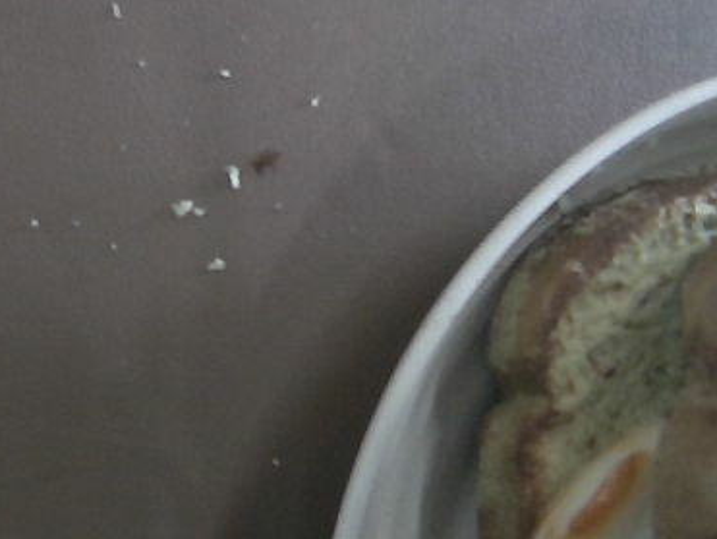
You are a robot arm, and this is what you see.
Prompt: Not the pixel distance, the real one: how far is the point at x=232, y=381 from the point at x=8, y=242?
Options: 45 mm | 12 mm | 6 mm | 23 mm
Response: 45 mm

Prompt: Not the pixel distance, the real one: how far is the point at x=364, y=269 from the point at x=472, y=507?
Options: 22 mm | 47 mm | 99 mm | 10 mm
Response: 47 mm

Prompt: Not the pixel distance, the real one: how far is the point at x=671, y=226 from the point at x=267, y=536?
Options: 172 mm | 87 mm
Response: 87 mm

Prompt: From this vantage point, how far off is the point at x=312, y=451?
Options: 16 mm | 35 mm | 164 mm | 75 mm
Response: 164 mm

